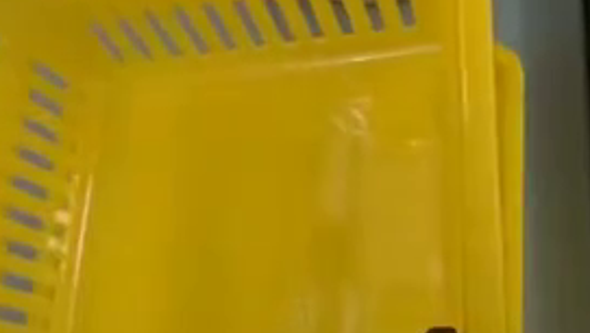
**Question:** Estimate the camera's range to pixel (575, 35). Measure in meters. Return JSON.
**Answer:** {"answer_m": 0.215}

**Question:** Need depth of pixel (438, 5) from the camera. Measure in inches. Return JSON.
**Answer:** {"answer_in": 7.6}

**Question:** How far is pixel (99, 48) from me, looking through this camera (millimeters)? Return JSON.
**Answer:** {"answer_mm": 223}

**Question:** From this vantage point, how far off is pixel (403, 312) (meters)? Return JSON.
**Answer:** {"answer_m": 0.176}

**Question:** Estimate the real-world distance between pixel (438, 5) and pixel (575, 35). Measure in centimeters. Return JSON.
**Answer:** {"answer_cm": 5.2}

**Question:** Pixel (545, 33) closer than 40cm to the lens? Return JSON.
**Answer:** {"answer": true}

